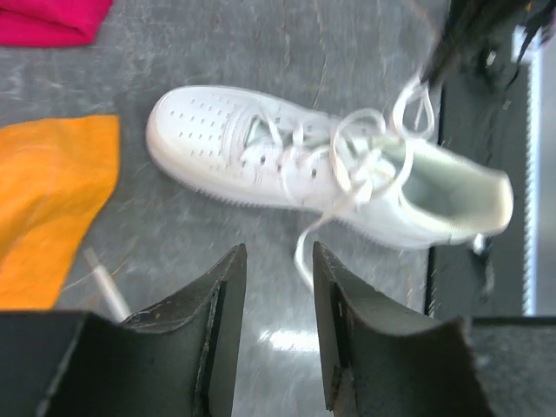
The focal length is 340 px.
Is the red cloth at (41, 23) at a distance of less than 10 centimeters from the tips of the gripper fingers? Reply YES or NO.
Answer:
NO
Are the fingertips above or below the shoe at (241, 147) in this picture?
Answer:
below
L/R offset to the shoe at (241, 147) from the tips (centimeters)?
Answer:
2.8 to the left
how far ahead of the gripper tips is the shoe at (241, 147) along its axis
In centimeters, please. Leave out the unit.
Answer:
11.4
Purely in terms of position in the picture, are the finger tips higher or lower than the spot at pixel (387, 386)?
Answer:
higher
